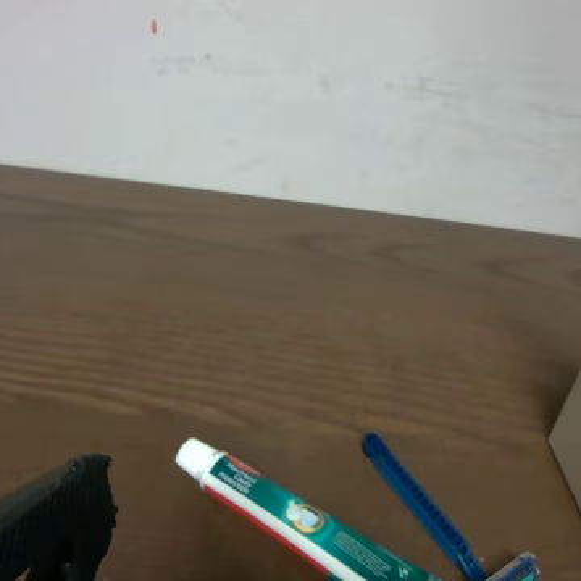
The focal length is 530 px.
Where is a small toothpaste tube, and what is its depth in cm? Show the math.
Position in the image: (336, 549)
Opposite edges: (289, 545), (312, 507)
Size in the image = √((312 − 289)² + (545 − 507)²) = 44 px
Actual size ≈ 2.0 cm
Distance from the camera = focal length × actual size ÷ size in the image = 530 × 2.0 ÷ 44 = 24.1 cm
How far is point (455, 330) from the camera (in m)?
0.436
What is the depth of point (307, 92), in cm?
55.1
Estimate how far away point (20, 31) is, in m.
0.525
